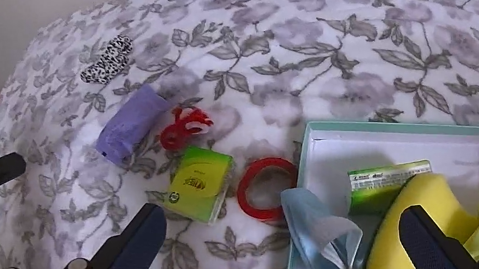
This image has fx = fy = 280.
In pixel coordinates with the origin at the top-left and y increasing downward, which has the larger y value: the red bow at (183, 126) or the yellow sponge at (430, 195)? the yellow sponge
Which side of the purple pouch at (130, 123), right or left, should a spoon go if it must sit between the purple pouch at (130, 123) and the yellow sponge at (430, 195) in the picture? right
Approaching the purple pouch at (130, 123) to sweep it over to the yellow sponge at (430, 195): come at it from the right or left, in camera terms? left
Would the yellow sponge at (430, 195) need a longer hook than the black-and-white spotty scrunchie at (108, 59) to pull it in to the camera? no
Would shifting the black-and-white spotty scrunchie at (108, 59) to the left, in the camera's view, reduce its clearance from the green tissue pack at (200, 183)? no
